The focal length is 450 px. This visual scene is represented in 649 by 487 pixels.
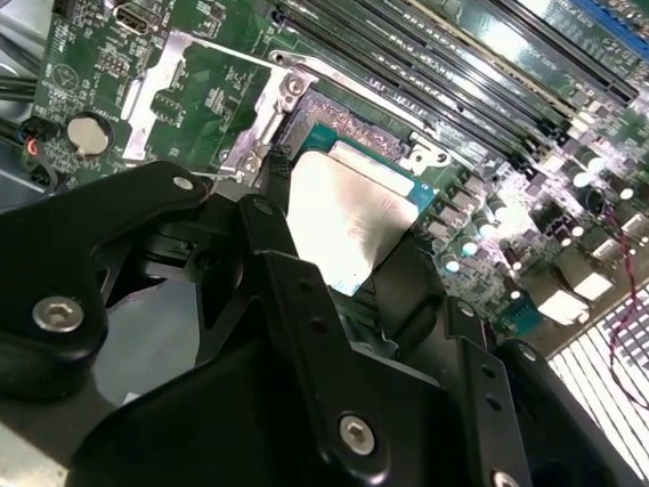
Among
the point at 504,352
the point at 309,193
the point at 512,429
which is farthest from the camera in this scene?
the point at 309,193

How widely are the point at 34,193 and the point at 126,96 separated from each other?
0.074 metres

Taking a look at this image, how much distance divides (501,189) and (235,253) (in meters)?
0.183

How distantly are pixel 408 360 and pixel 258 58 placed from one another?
15.3 cm

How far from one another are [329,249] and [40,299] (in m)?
0.103

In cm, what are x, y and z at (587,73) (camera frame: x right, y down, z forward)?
(11.5, -7.4, 20.1)

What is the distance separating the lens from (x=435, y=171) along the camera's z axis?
23.8cm

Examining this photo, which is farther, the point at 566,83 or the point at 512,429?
the point at 566,83

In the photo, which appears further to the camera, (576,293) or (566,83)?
(576,293)

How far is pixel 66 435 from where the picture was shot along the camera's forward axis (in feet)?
0.185

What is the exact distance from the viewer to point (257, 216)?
10.4 centimetres

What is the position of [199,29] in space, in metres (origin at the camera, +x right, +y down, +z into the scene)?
(-0.056, -0.095, 0.198)

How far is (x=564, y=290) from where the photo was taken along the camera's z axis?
0.247m

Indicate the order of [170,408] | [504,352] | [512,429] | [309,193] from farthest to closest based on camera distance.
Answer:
[309,193] > [504,352] > [512,429] > [170,408]

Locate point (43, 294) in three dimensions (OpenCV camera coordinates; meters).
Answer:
(-0.039, 0.007, 0.061)

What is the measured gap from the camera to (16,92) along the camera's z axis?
0.730ft

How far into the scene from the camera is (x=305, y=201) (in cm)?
14.4

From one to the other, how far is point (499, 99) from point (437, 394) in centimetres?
16.8

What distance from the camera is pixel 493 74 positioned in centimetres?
20.7

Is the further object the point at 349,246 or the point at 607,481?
the point at 349,246

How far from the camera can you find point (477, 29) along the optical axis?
197 millimetres

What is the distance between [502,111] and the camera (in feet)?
0.711

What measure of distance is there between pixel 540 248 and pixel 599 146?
2.50 inches
